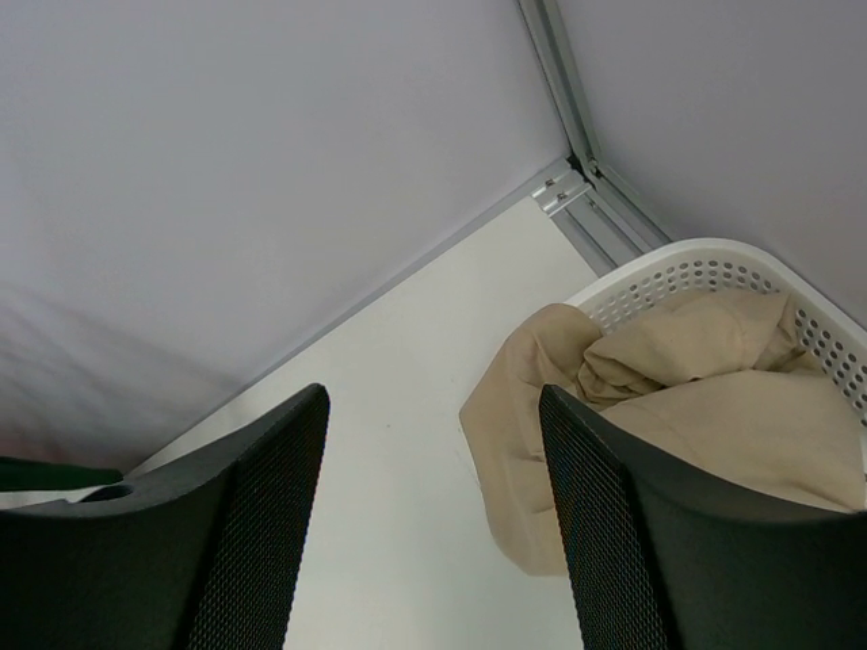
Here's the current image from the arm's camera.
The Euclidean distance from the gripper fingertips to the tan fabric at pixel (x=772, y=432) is 29.2 cm.
